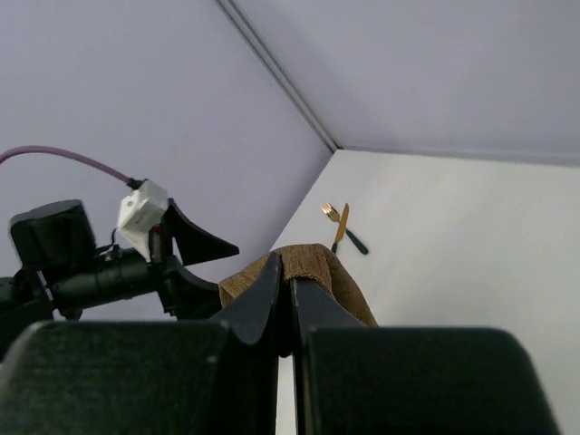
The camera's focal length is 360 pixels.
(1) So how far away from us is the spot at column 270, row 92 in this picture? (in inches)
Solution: 34.0 in.
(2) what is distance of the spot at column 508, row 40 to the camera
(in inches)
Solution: 19.1 in.
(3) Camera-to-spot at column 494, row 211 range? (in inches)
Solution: 24.2 in.
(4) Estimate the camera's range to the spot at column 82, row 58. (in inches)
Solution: 24.3 in.
